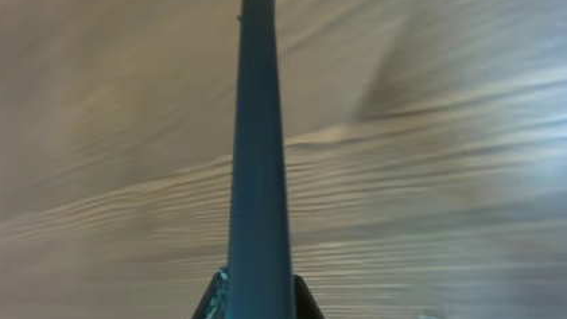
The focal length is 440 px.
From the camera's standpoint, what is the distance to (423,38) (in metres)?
0.283

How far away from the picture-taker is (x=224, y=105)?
37.8 cm

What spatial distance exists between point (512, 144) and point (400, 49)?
0.092m

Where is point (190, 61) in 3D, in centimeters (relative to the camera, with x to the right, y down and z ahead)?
(-8.7, -9.2, 40.4)

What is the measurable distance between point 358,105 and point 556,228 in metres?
0.138

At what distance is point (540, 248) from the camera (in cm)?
24.5

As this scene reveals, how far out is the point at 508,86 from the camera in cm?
25.5

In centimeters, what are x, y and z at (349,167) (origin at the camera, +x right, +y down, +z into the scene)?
(4.6, 0.5, 31.0)

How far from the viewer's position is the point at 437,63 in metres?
0.278

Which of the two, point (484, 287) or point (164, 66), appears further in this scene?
point (164, 66)

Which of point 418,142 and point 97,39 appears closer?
point 418,142

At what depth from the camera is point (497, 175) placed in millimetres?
258

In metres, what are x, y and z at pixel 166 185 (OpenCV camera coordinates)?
(-0.112, 0.024, 0.416)

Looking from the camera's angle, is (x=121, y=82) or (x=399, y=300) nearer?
(x=399, y=300)

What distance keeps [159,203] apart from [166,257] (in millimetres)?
51

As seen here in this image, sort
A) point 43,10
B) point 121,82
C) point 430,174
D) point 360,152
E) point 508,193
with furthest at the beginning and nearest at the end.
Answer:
point 43,10
point 121,82
point 360,152
point 430,174
point 508,193

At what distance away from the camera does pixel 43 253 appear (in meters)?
0.537

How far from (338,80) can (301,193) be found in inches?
3.48

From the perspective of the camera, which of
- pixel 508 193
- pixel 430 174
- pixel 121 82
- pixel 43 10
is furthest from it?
pixel 43 10

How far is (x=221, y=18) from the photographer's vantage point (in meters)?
0.383

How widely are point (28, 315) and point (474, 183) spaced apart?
554 mm

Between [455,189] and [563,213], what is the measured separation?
5.6cm

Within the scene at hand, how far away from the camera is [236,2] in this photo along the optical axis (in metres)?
0.373
